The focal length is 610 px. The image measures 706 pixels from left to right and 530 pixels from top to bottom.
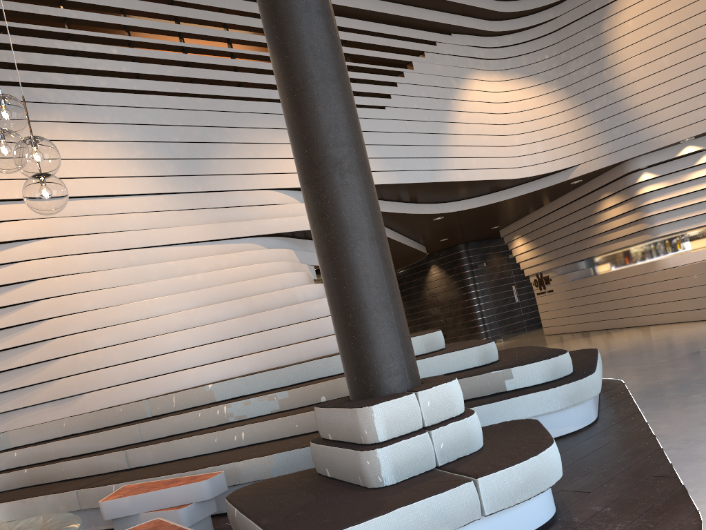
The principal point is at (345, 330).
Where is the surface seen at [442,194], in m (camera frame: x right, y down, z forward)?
(1.54, -2.17, 9.71)

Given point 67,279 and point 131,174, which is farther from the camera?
point 131,174

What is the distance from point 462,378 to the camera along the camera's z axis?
175 inches

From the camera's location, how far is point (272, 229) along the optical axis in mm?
6799

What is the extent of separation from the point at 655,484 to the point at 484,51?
8612 millimetres

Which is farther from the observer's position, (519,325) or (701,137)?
(519,325)

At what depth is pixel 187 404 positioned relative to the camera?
5248mm

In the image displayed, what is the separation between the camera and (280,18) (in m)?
3.00

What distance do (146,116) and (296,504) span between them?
4.90 meters

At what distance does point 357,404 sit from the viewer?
2848 millimetres

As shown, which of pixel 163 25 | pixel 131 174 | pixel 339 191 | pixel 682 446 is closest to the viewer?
pixel 339 191

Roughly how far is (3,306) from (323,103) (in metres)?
3.89

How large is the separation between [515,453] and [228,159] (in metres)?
5.13

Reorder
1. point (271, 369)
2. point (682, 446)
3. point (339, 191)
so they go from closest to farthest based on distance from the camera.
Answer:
1. point (339, 191)
2. point (682, 446)
3. point (271, 369)

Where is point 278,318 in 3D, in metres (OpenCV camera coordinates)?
(-0.63, -0.11, 5.65)

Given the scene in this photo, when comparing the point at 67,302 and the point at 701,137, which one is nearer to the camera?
the point at 67,302

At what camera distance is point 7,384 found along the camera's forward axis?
549 centimetres

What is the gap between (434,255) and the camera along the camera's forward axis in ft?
53.9

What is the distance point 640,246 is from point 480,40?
4580 mm

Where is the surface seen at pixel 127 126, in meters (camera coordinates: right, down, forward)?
(-2.18, -2.03, 6.06)

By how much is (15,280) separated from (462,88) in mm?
6955

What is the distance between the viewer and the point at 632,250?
36.5 ft

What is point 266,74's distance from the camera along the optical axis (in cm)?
716
